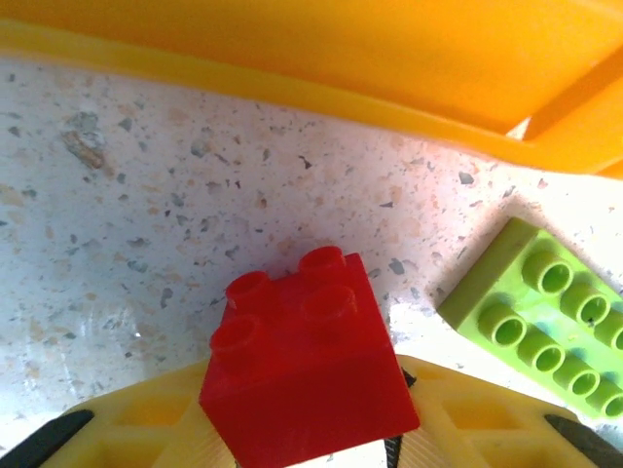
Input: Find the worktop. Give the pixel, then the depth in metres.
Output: (145,215), 0.078 m
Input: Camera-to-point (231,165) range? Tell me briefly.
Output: 0.078 m from the camera.
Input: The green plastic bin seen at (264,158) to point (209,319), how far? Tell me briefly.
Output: This image doesn't seem to have a green plastic bin in it.
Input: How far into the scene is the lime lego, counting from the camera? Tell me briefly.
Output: That's 0.094 m.
